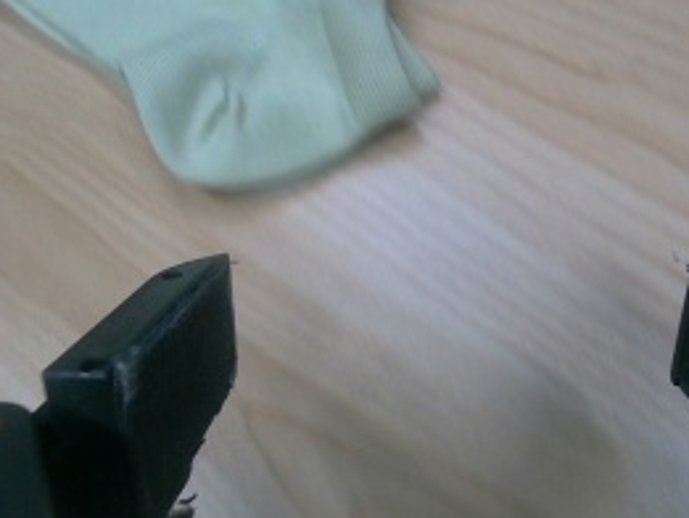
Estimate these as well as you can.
Which one is closer up, pixel <252, 212> or pixel <178, 424>?

pixel <178, 424>

is pixel <122, 138> closer than 0.089 meters to the camera

No

Distance of pixel <32, 151> from camera < 0.3 meters?

Yes

Which has more distance from the camera: pixel <349, 371> or pixel <194, 130>?

pixel <194, 130>

